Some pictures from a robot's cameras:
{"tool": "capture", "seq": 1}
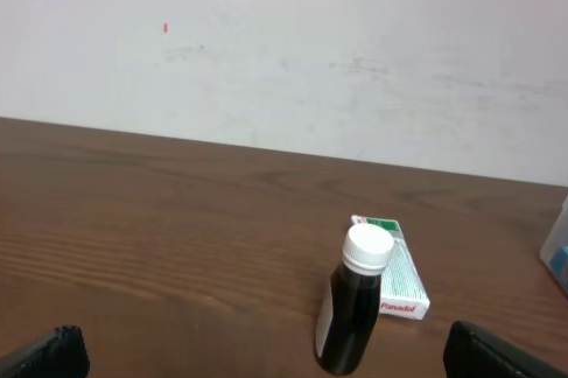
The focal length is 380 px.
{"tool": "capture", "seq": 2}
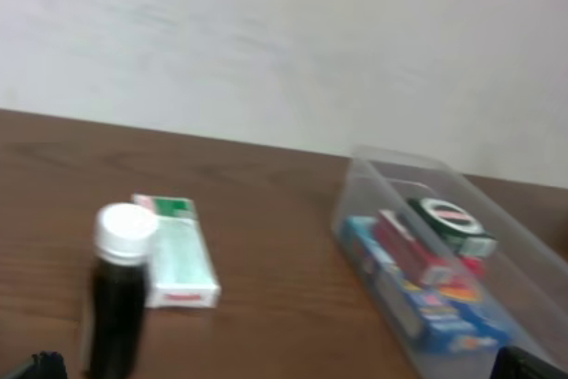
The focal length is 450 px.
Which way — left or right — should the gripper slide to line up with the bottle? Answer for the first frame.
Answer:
right
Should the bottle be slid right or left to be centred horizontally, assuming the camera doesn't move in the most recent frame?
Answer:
right
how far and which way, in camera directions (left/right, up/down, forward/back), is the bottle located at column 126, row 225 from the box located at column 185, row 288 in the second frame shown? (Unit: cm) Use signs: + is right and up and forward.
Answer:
(-1.1, +4.9, -10.1)
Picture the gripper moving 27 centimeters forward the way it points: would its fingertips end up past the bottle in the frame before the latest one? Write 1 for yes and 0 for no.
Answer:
1
